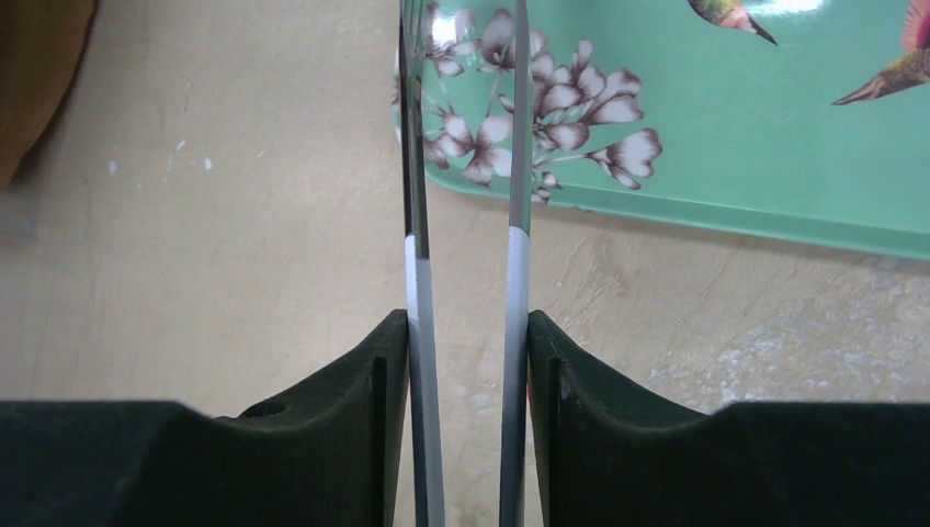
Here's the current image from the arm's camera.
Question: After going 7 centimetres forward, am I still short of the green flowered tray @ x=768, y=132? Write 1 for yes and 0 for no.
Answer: 1

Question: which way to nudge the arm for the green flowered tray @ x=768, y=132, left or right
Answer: Right.

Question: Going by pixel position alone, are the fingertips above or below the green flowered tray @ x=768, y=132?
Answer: Below.

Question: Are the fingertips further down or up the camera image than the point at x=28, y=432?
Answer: Up.

